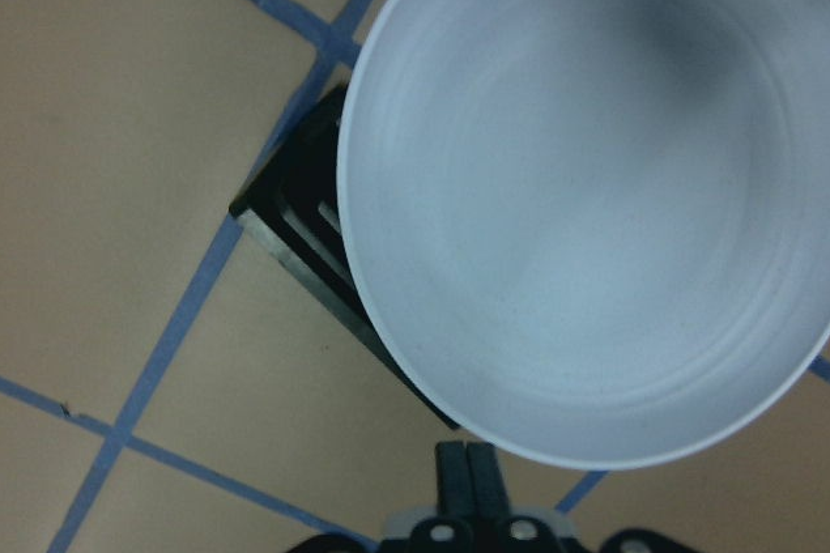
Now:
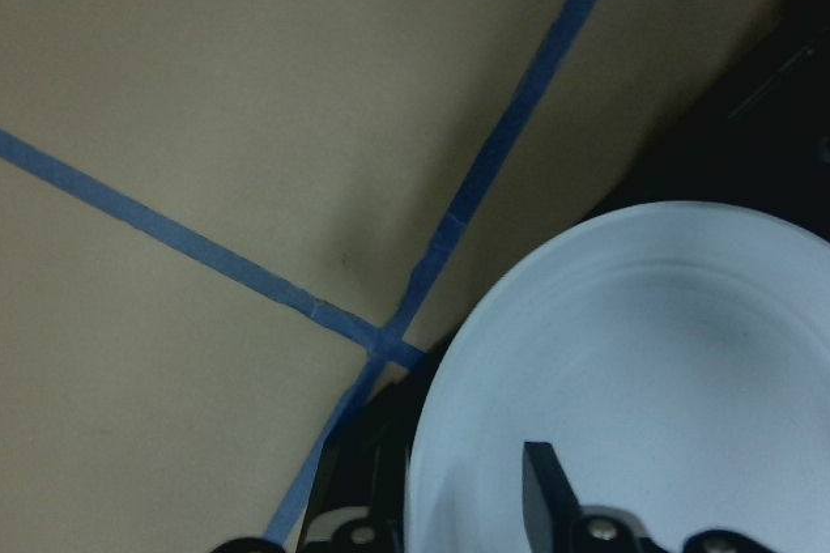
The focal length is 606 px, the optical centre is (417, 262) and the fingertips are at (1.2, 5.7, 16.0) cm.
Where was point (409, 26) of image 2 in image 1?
out of view
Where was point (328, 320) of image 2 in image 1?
[278, 11]
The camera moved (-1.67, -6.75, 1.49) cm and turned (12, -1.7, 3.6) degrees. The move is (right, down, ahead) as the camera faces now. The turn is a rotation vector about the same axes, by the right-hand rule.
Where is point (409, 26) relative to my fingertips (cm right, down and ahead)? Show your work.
Match in image 1: out of view, so can't triangulate
Depth ≈ 21.9 cm
Right of the camera = (x - centre x) * depth / focal length = (409 - 417) * 21.9 / 606 = -0.3 cm
Down from the camera = (y - centre y) * depth / focal length = (26 - 262) * 21.9 / 606 = -8.5 cm
From the fingertips = (right, down, depth) - fingertips = (-0.3, -8.5, 21.9) - (1.2, 5.7, 16.0) = (-1.5, -14.2, 5.9) cm
Between the fingers? no
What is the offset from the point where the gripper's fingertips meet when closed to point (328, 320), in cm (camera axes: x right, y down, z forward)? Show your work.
Match in image 1: (278, 11)
Lens distortion: small
Without the rotation = (278, 11) rotated by (-12, 1.7, -3.6) degrees = (294, 159)
Disparity in y = 159 - 320 = -161 px
Pixels from centre = 159 - 262 = -103 px
Depth = (focal length * move down - pixels from centre * move ahead) / disparity = (606 * (-6.75) - (-103) * 1.49) / (-161) = (-4090.5 - (-153.47)) / (-161) = -3937.03 / (-161) = 24.5 cm
Right of the camera = (x - centre x) * depth / focal length = (328 - 417) * 24.5 / 606 = -3.6 cm
Down from the camera = (y - centre y) * depth / focal length = (320 - 262) * 24.5 / 606 = 2.3 cm
From the fingertips = (right, down, depth) - fingertips = (-3.6, 2.3, 24.5) - (1.2, 5.7, 16.0) = (-4.8, -3.4, 8.5) cm
Between the fingers? no
